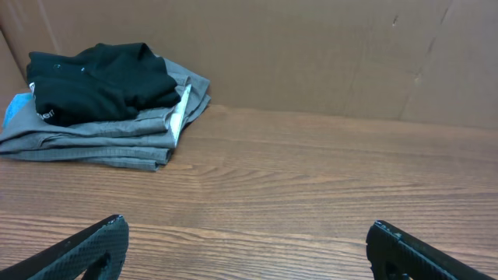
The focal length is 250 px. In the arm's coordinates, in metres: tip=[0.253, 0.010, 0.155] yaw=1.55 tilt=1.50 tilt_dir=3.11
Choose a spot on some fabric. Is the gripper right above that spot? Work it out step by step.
Fabric: pixel (101, 85)
Spot straight below the gripper: below the image
Offset right in the image ≈ -0.228 m
Offset up in the image ≈ 0.317 m
Image right, in the arm's axes = (cos(yaw), sin(yaw)) = (cos(1.55), sin(1.55)) = (0.021, 1.000)
Image up, in the arm's axes = (-sin(yaw), cos(yaw)) = (-1.000, 0.021)
Move = offset right × image right + offset up × image up = -0.228 × (0.021, 1.000) + 0.317 × (-1.000, 0.021) = (-0.322, -0.221) m
Goal = tip + move = (0.253, 0.010) + (-0.322, -0.221) = (-0.069, -0.211) m
Length of the move = √((-0.322)² + (-0.221)²) = 0.391 m
Lined up (within 0.02 m)? 0.391 ≥ 0.02, so no
